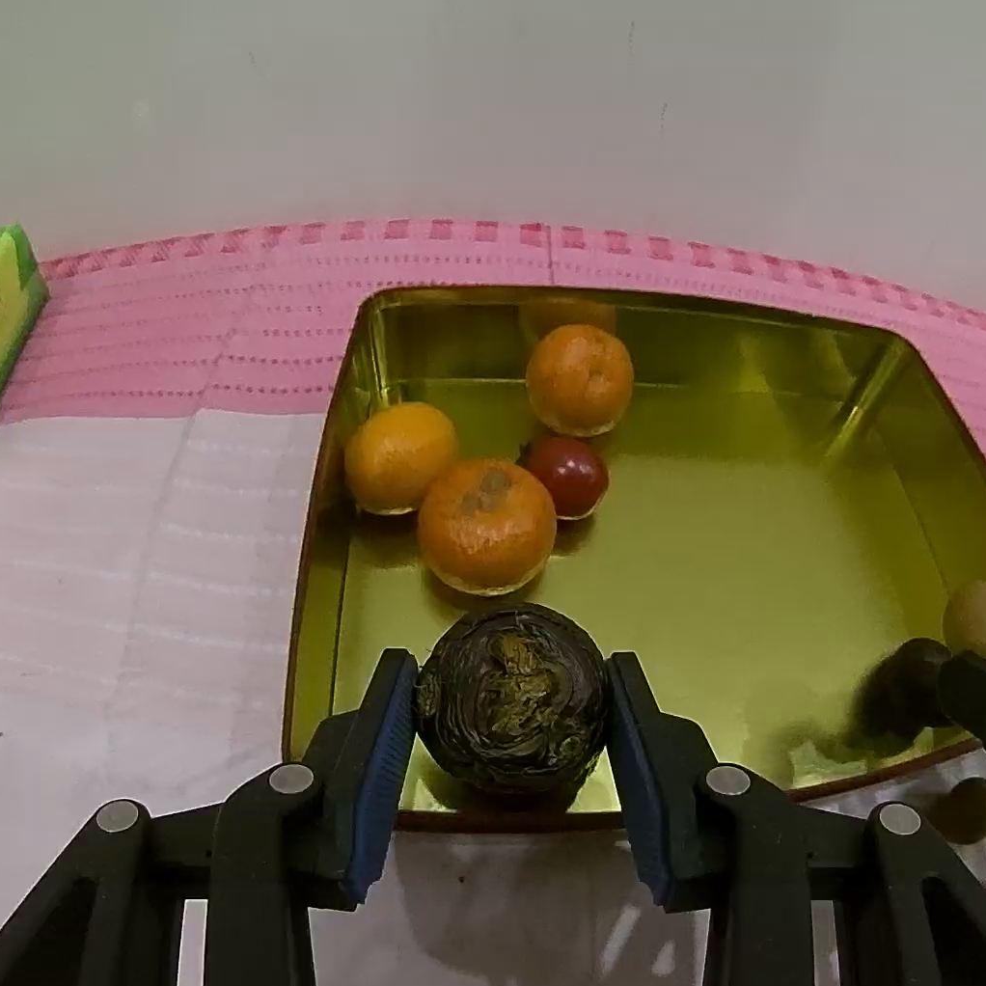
Which one is closer to the lens, the dark fruit located at <511, 687> or the small red fruit located at <564, 465>, in this image? Tell me briefly.
The dark fruit sits closer.

the dark fruit located at <511, 687> broader than 0.6 in
Reply YES or NO.
YES

